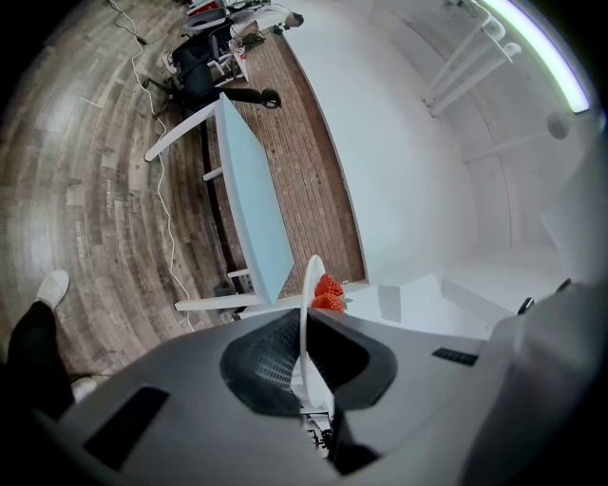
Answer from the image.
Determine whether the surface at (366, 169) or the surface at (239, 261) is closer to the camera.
surface at (366, 169)
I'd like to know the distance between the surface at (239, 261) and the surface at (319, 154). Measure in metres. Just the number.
1.35
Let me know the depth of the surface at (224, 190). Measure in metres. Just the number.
1.33
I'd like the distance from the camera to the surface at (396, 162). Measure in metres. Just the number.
1.14
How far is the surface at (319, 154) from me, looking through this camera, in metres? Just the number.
1.28
